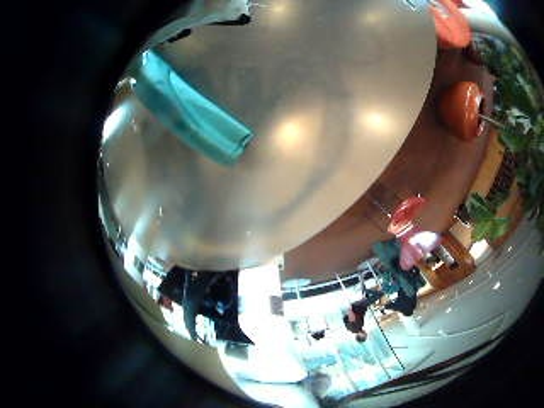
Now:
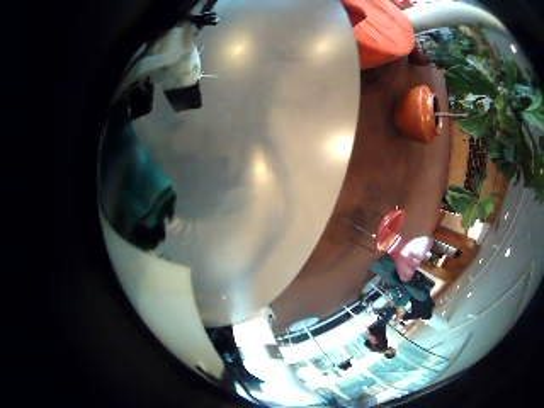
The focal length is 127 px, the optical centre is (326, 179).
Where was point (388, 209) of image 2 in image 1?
[409, 195]
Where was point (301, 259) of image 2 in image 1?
[351, 201]
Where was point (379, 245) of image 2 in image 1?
[392, 226]
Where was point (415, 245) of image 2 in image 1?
[424, 238]
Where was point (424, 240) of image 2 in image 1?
[433, 236]
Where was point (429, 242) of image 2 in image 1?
[437, 240]
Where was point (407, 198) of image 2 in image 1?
[429, 190]
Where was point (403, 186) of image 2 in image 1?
[429, 177]
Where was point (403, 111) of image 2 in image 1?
[449, 101]
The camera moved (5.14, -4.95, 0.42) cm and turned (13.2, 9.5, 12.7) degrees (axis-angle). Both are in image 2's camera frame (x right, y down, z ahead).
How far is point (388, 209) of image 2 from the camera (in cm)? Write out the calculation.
Match in image 1: (409, 195)
Lens distortion: too large to triangulate
Estimated depth ~ 170.5 cm
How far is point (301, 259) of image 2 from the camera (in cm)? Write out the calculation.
Match in image 1: (351, 201)
Lens distortion: too large to triangulate
Estimated depth ~ 16.0 cm
